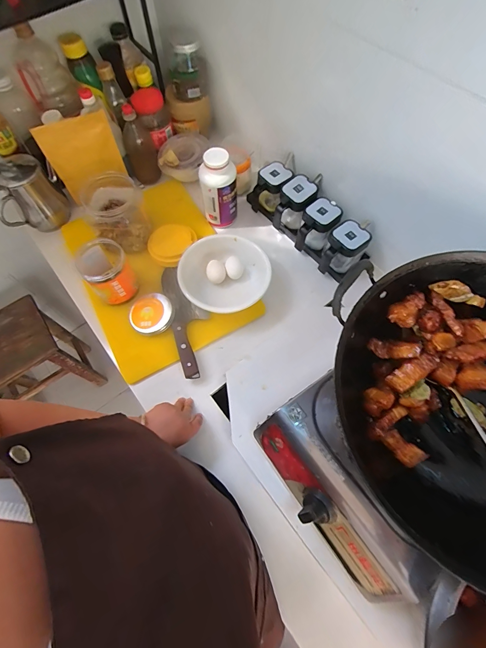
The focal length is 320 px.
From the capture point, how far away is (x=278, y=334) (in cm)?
68.5

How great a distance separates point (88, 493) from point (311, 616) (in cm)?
60.1

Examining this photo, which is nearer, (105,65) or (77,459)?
(77,459)

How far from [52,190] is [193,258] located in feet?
1.33

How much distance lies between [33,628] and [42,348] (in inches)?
38.60

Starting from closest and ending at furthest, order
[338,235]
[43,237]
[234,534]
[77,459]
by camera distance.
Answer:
[77,459]
[234,534]
[338,235]
[43,237]

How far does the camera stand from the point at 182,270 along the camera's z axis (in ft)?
2.21

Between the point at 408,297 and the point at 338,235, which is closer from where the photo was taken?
the point at 408,297

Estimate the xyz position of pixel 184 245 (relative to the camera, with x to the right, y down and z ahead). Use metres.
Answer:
(-0.136, -0.182, 0.729)

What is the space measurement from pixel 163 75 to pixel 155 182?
28.4cm

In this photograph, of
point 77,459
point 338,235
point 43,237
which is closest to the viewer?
point 77,459

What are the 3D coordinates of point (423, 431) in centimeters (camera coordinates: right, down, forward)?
(25.7, 15.4, 46.6)

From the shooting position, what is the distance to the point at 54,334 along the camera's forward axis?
1221mm

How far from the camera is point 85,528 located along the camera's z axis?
0.700 ft

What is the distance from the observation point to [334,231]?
2.237 feet

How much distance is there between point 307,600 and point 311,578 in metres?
0.04

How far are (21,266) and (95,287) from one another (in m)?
0.63

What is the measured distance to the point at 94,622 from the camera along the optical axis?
0.18 metres

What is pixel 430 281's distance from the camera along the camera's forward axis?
449 mm

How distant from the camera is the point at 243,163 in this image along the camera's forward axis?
2.502ft

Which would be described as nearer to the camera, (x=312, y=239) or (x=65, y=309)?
(x=312, y=239)

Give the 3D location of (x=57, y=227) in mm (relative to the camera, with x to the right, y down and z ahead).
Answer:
(-472, -246, 784)

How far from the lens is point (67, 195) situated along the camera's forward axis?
0.85 m
